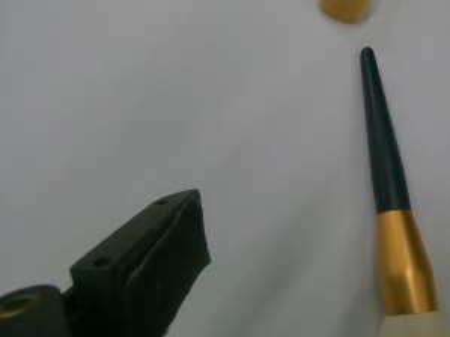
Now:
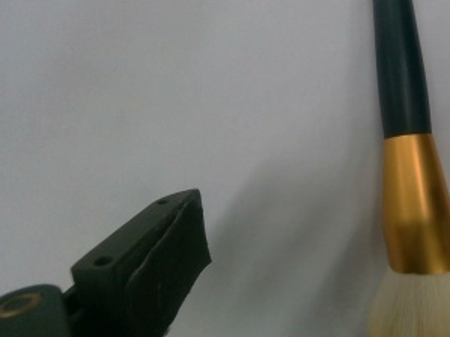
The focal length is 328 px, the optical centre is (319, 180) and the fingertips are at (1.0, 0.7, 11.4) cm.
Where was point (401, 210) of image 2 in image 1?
[391, 266]
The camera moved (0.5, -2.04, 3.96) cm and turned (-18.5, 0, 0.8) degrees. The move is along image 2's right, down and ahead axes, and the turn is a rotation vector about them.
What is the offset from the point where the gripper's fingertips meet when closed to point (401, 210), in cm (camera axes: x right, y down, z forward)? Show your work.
Match in image 1: (391, 266)
Lens distortion: small
With the camera's turn undone = (391, 266) rotated by (18.5, 0, -0.8) degrees = (389, 157)
Parallax in y = 157 − 210 = -53 px
Pixels from centre = 157 − 180 = -23 px
Depth = (focal length × move down − pixels from centre × move ahead) ÷ parallax = (328 × (-2.04) − (-23) × 3.96) ÷ (-53) = (-669.12 − (-91.08)) ÷ (-53) = -578.04 ÷ (-53) = 10.9 cm
Right of the camera = (x − centre x) × depth ÷ focal length = (401 − 319) × 10.9 ÷ 328 = 2.7 cm
Down from the camera = (y − centre y) × depth ÷ focal length = (210 − 180) × 10.9 ÷ 328 = 1.0 cm
From the fingertips = (right, down, depth) − fingertips = (2.7, 1.0, 10.9) − (1.0, 0.7, 11.4) = (1.7, 0.3, -0.5) cm
Between the fingers? yes
